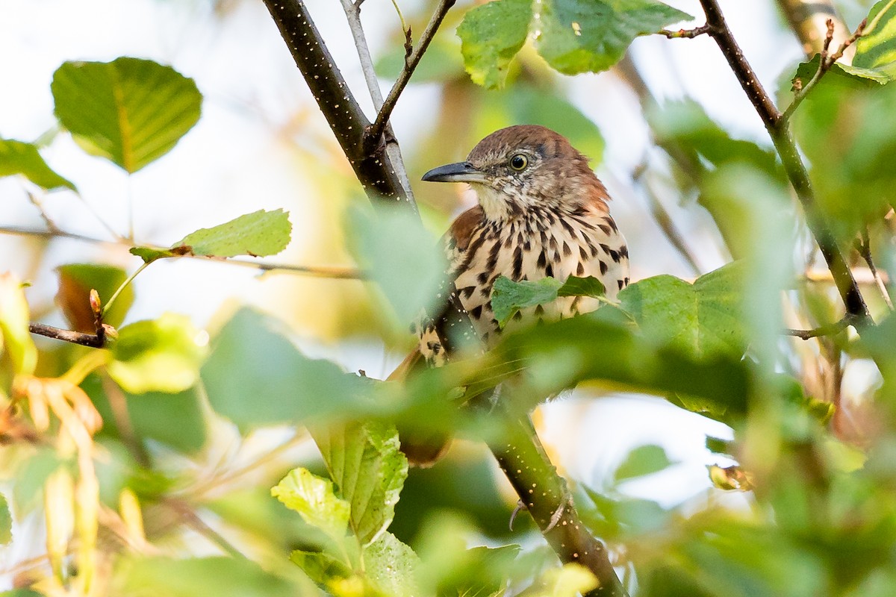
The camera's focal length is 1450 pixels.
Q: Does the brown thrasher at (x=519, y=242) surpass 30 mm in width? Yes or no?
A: Yes.
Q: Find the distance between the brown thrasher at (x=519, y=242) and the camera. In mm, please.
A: 515 mm.
